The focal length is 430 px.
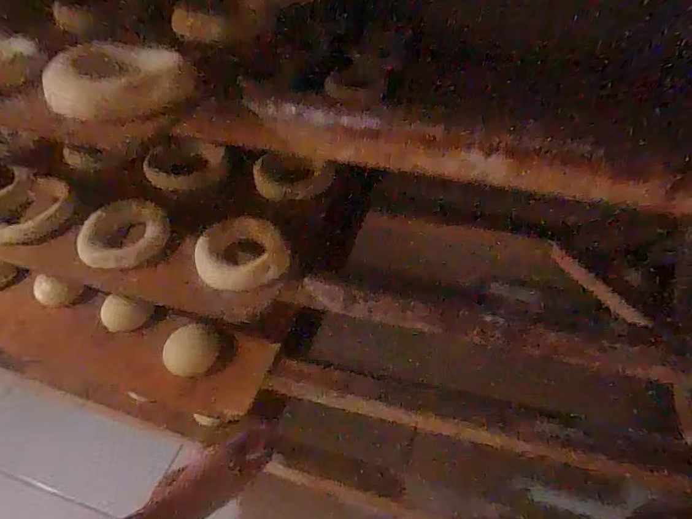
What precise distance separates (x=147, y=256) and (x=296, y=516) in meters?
0.590

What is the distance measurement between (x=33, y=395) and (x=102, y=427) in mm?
164

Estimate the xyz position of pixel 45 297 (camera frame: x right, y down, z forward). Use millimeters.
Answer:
(-324, 41, 466)

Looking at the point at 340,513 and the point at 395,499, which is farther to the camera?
the point at 340,513

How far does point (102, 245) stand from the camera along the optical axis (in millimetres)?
353

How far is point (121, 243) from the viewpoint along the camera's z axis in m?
0.356

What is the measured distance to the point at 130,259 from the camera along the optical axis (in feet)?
1.153

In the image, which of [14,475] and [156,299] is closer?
[156,299]

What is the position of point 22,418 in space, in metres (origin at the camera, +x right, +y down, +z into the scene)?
(-0.660, 0.325, 0.883)

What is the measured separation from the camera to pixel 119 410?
1.766 ft

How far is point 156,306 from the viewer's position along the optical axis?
43.6 centimetres

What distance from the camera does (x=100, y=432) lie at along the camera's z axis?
90.4 cm

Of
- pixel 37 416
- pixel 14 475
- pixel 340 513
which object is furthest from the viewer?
pixel 37 416

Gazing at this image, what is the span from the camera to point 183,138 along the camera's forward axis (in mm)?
384

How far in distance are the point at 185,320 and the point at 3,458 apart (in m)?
0.700

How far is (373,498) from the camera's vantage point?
54.6cm

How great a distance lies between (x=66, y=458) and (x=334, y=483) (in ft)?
2.047

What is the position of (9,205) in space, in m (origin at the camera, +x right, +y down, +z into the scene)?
(-0.317, -0.051, 0.408)

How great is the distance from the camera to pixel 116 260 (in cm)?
34.8

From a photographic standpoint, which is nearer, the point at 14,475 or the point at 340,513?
the point at 340,513

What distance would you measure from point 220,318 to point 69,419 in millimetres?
707

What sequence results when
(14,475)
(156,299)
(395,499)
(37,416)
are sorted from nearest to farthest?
(156,299) → (395,499) → (14,475) → (37,416)

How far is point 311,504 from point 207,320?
0.479 m
